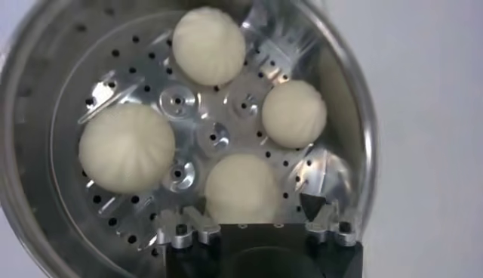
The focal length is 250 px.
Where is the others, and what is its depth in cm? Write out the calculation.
Location: (127, 147)
Edge pixels: (126, 103), (126, 193)
Span in pixels = 193 − 103 = 90 px
Real span ≈ 7.2 cm
Depth = focal length × real span / span in pixels = 250 × 7.2 / 90 = 20.0 cm
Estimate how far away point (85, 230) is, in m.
0.198
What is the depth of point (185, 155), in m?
0.243
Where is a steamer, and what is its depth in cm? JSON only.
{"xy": [30, 91], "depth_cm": 16.9}
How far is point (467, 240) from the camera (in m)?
0.360
